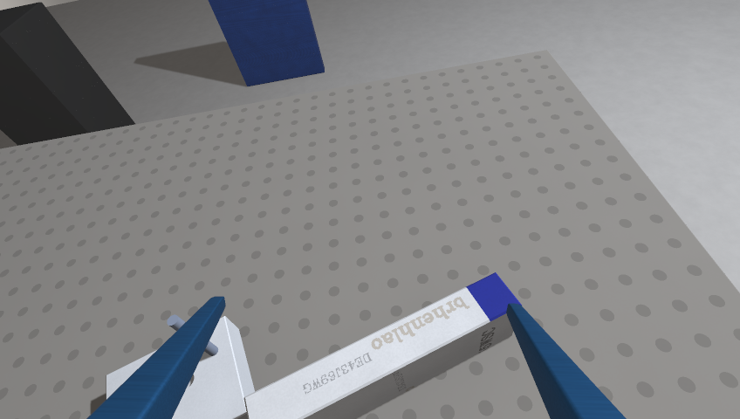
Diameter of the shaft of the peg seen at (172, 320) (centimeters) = 0.5
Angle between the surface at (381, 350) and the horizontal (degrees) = 0
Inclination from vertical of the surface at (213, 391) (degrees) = 90
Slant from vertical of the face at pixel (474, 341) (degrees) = 0
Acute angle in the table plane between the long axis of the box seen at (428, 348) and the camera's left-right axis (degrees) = 24
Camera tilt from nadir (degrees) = 41
